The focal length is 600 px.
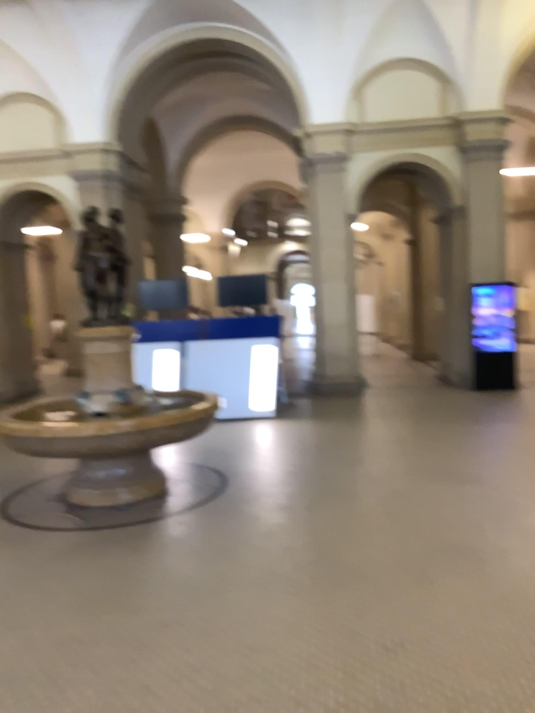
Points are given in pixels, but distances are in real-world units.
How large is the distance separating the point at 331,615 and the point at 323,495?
192 cm

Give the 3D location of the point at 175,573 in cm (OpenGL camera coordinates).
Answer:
(-55, -136, -362)

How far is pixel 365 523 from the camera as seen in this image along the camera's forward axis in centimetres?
433

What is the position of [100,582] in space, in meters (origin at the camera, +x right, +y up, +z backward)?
(-0.98, -1.38, -3.56)

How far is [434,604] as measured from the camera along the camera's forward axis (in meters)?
3.13

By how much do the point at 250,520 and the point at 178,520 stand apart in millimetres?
546

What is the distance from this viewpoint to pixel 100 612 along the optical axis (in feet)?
10.5

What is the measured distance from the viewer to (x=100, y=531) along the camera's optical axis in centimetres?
438

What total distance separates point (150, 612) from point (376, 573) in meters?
1.30

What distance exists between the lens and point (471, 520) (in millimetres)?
4289

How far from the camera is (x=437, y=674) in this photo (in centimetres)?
254

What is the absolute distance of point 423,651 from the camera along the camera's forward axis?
2707 millimetres

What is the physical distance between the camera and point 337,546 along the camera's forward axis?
3.96 m

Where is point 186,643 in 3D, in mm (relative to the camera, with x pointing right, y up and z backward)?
(-380, -1407, -2869)

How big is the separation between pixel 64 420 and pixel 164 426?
751 millimetres

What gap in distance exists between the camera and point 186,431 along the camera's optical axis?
4855 millimetres
